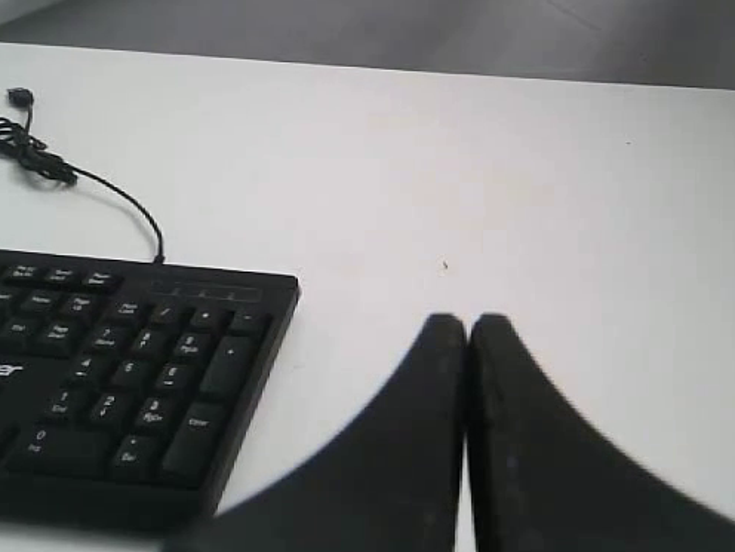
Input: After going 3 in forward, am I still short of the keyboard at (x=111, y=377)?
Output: Yes.
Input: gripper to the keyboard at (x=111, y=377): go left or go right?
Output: left
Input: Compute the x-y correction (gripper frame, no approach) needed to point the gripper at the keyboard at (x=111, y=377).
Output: Left 5.9 in and down 4.3 in.
